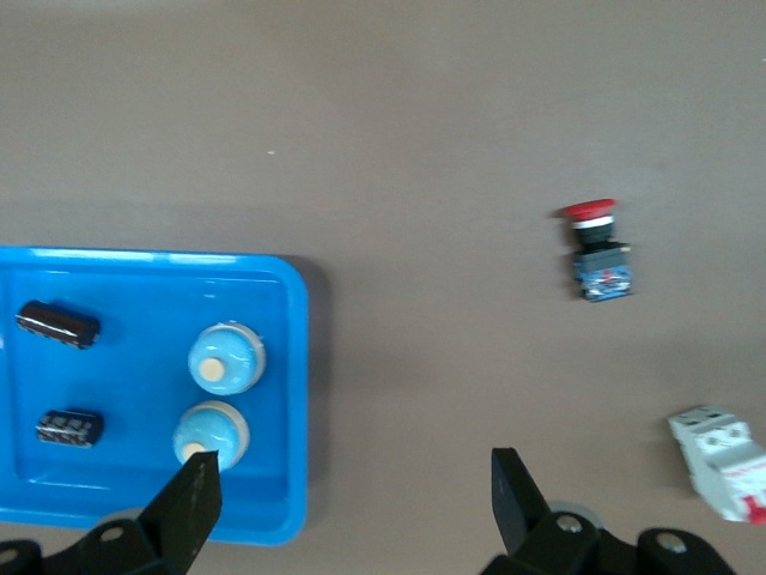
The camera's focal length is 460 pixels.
1. Suppose a check flags an error unless the white circuit breaker near <724, 460> sits right of the gripper from the camera's view. Would the check pass?
Yes
2. If the left and right halves of the photo were swapped, would the part of the tray near <152, 300> end up in the right half?
Yes
